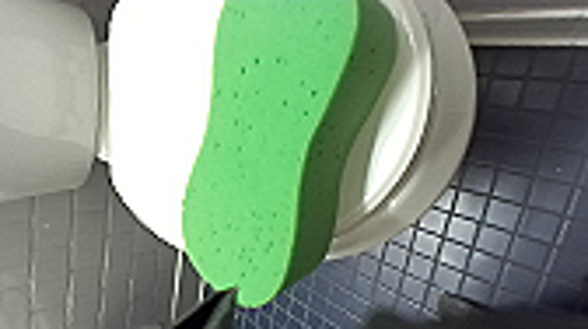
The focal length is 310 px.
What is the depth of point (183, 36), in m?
0.37
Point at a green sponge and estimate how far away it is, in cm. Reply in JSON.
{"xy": [306, 50], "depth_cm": 18.0}
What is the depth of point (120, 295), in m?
0.90
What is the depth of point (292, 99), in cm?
18.8
